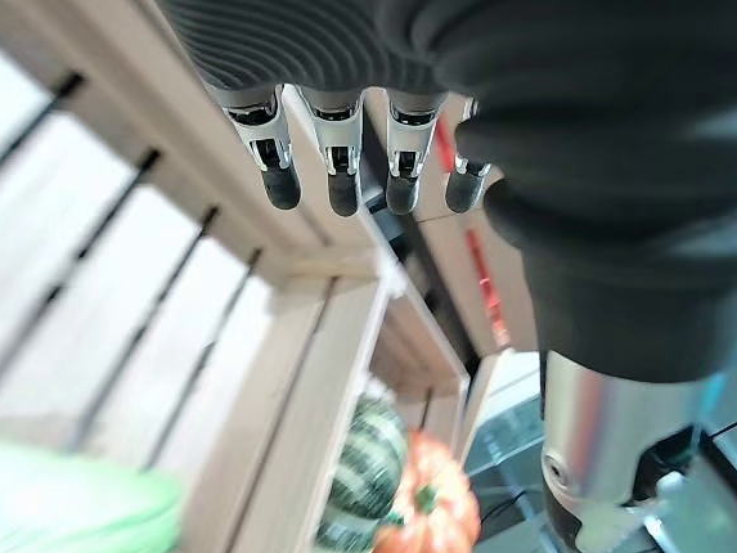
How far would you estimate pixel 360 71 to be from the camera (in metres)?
0.079

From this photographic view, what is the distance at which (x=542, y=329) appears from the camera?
0.072 metres

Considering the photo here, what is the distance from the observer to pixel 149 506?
288 mm

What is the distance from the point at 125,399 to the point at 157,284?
0.102m

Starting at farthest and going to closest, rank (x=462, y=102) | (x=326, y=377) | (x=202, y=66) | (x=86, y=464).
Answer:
(x=326, y=377)
(x=462, y=102)
(x=86, y=464)
(x=202, y=66)

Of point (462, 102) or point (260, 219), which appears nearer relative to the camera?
point (462, 102)

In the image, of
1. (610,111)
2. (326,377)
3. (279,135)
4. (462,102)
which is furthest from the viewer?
(326,377)

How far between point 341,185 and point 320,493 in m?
0.299

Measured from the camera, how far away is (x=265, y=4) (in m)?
0.066

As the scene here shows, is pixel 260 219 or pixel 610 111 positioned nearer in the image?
pixel 610 111

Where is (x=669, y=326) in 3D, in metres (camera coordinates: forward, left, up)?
(0.057, -0.044, -0.007)

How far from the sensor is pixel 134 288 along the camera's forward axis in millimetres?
351

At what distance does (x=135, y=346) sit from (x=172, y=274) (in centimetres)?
7.2

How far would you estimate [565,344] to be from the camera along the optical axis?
0.068m

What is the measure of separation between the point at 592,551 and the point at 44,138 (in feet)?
1.255

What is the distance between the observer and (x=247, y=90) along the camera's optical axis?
0.097m

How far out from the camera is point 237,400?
435mm

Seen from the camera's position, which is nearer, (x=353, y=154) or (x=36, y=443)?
(x=353, y=154)

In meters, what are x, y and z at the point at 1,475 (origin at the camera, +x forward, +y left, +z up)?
(0.229, 0.211, -0.115)

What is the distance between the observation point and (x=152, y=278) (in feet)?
1.195

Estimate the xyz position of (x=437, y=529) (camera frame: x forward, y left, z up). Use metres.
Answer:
(0.540, -0.097, -0.352)

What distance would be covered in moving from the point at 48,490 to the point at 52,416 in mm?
68
